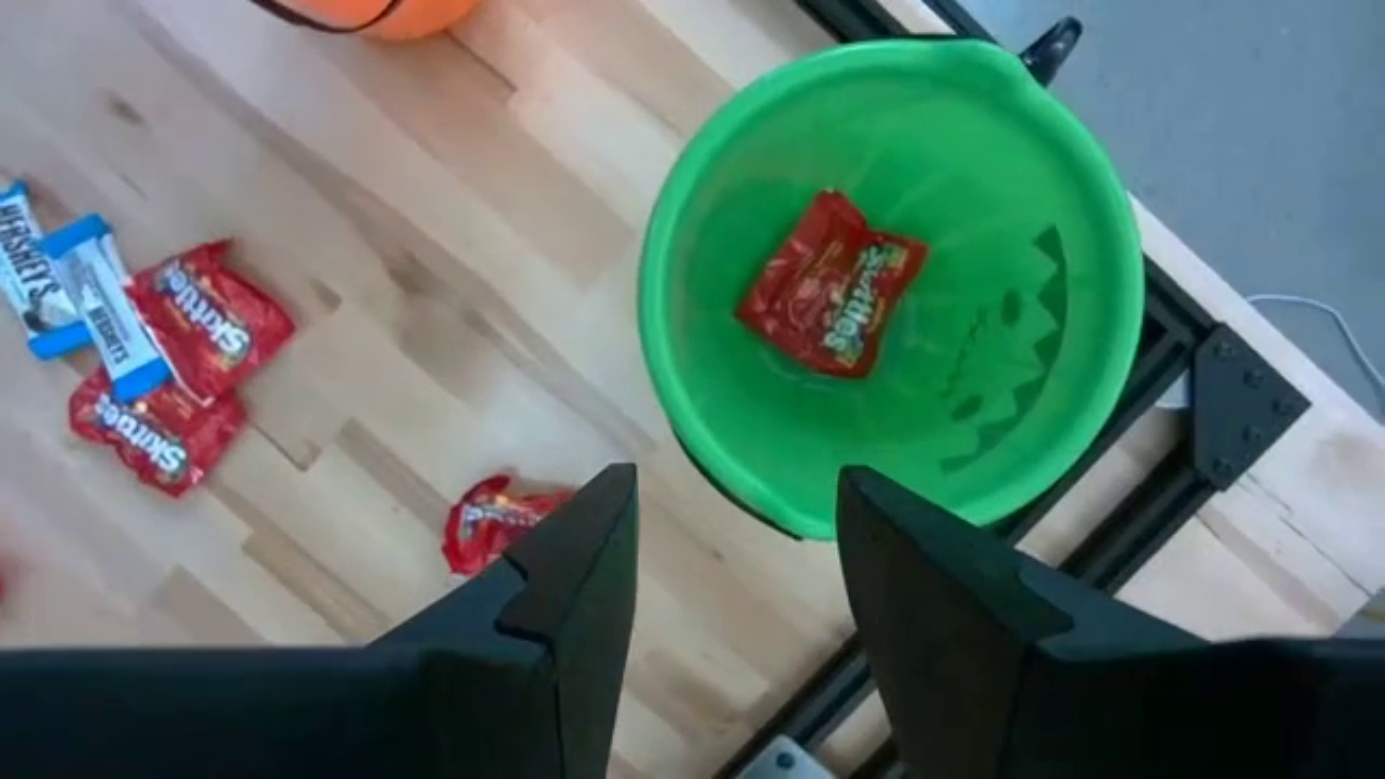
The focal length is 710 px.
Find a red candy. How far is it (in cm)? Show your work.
Pixel: (819, 301)
Endpoints: (793, 355), (870, 230)
Size in pixels = √((870 − 793)² + (355 − 230)²) = 147 px
Physical size ≈ 7.2 cm
Distance = focal length × physical size / size in pixels = 710 × 7.2 / 147 = 34.8 cm
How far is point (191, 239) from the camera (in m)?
0.376
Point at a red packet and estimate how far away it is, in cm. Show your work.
Pixel: (219, 323)
Endpoints: (173, 257), (250, 373)
Size in pixels = √((250 − 173)² + (373 − 257)²) = 139 px
Physical size ≈ 6.8 cm
Distance = focal length × physical size / size in pixels = 710 × 6.8 / 139 = 34.7 cm
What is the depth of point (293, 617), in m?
0.388
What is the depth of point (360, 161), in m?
0.370
